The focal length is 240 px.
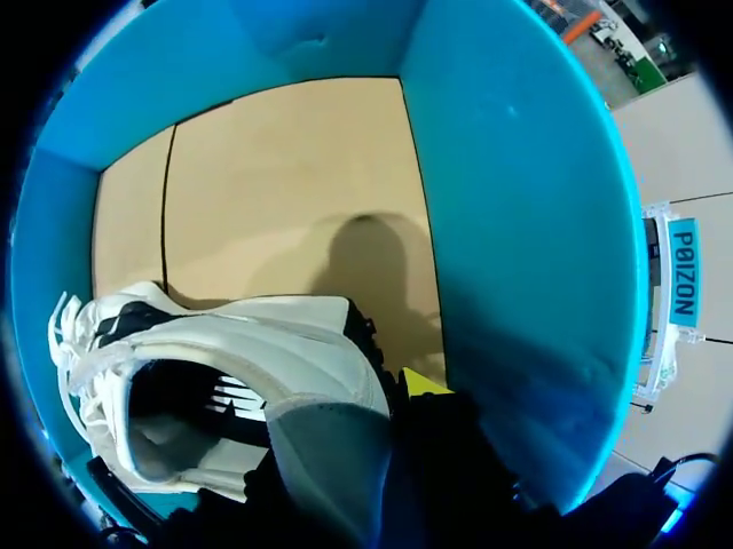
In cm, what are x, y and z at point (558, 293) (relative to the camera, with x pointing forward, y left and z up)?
(6.4, -5.8, -0.4)

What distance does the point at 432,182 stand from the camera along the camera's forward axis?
0.480 feet

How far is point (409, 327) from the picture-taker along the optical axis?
16.3 centimetres

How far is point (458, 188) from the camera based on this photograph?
0.383ft

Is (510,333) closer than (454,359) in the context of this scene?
Yes

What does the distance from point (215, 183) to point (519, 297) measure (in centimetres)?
20.2

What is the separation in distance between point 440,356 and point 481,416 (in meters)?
0.058

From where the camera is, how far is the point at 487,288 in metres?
0.107

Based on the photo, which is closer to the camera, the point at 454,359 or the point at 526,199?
the point at 526,199

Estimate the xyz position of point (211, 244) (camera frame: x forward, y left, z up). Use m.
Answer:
(0.139, 0.122, 0.026)

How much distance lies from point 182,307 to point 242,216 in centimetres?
8.4

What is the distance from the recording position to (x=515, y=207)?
7.8 centimetres

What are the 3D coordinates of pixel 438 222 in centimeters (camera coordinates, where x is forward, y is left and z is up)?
(14.9, -3.6, 3.8)

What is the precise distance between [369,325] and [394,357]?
0.095ft

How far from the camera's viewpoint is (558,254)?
62 millimetres

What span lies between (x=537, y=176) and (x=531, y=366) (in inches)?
2.80

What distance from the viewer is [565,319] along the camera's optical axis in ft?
0.201

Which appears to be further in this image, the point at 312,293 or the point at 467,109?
the point at 312,293

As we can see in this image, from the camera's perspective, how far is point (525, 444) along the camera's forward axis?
3.02 inches

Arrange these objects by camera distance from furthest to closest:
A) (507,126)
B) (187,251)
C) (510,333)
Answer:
(187,251)
(510,333)
(507,126)

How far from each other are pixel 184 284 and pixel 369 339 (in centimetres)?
14.5

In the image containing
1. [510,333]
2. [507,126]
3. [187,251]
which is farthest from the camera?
[187,251]

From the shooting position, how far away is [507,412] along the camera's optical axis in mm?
93
